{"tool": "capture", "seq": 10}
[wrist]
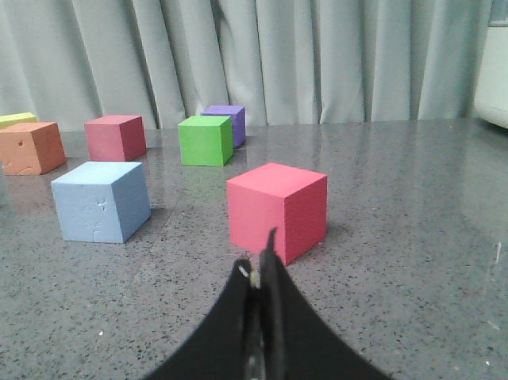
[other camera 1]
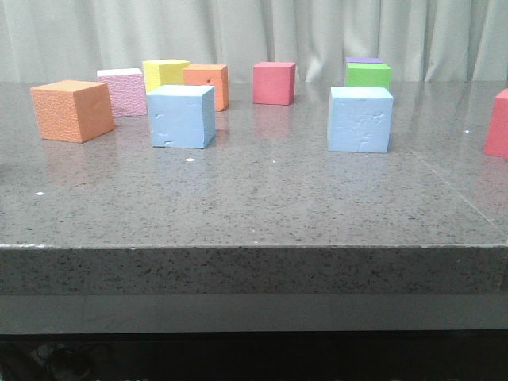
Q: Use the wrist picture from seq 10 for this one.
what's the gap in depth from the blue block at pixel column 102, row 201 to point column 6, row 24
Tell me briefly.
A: Roughly 38.4 centimetres.
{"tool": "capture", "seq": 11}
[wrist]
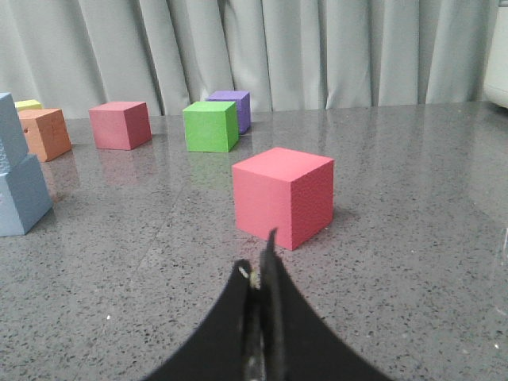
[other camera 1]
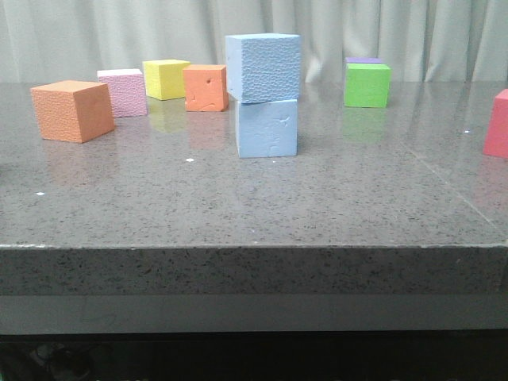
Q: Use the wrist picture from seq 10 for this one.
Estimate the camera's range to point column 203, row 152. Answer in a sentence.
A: I'd estimate 54.4 centimetres.
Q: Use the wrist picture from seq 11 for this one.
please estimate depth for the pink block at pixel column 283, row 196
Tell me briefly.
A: 28.9 centimetres, roughly.
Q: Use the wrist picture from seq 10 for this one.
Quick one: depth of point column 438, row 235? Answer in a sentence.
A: It's roughly 33.5 centimetres from the lens.
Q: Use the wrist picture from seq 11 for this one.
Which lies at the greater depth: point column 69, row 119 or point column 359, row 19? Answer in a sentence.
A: The more distant is point column 69, row 119.
